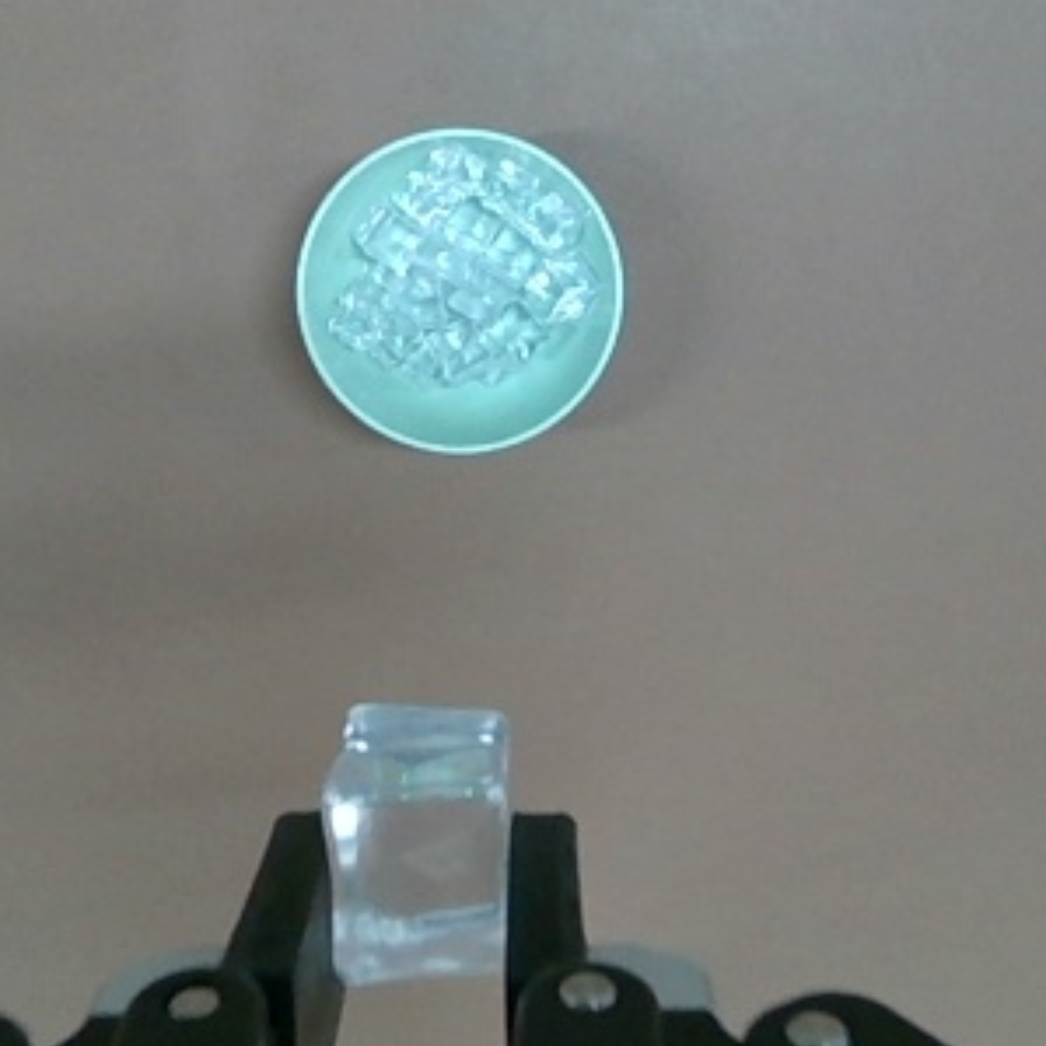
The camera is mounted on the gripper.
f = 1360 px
The ice near (x=474, y=271): how wide? No need to be exact. -> 10 cm, roughly.
How far apart are the bowl near (x=323, y=295) and the ice near (x=474, y=271) in real space, point to point? No need to be exact. -> I get 6 cm.
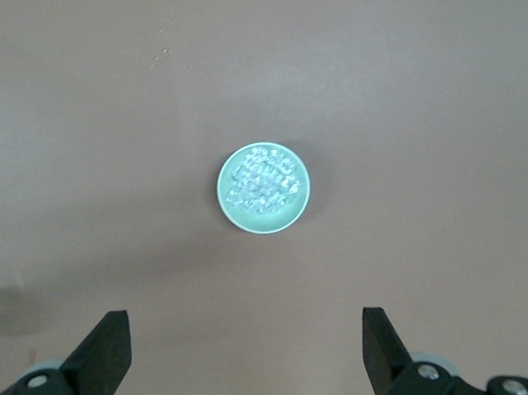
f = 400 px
The bowl near (x=262, y=228): how wide? No need to be exact. -> 14 cm, roughly.
How far apart are the ice near (x=262, y=182) and the bowl near (x=262, y=228) in real space, point to point? No need to be exact. -> I get 7 cm.
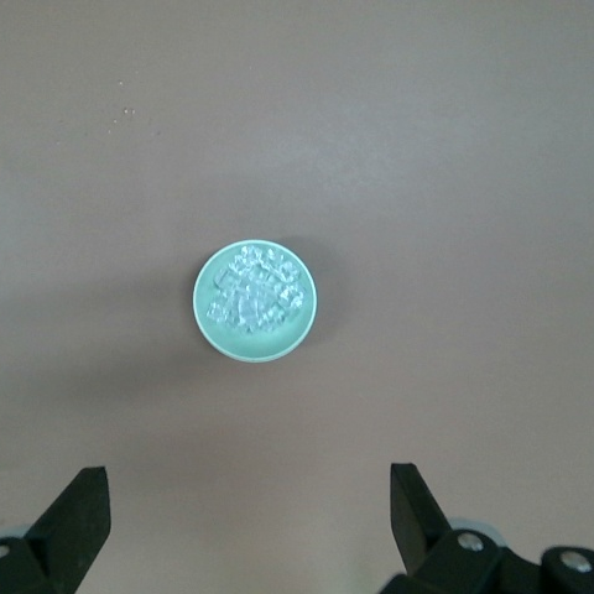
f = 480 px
How far apart are the bowl near (x=255, y=352) and the ice near (x=251, y=290) in real space, point to point? No need to be exact. -> I get 7 cm.
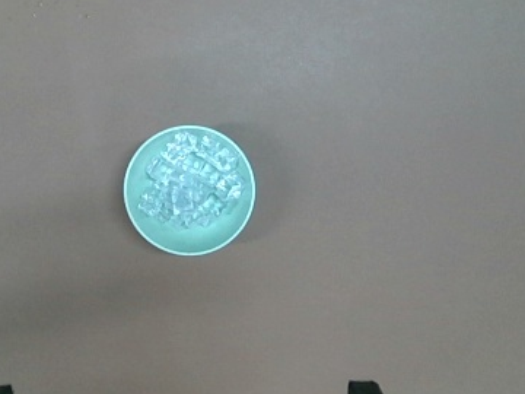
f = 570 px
How far apart are the bowl near (x=143, y=212) and the ice near (x=188, y=186) in real space, point to point? No need to be exact. -> I get 5 cm.
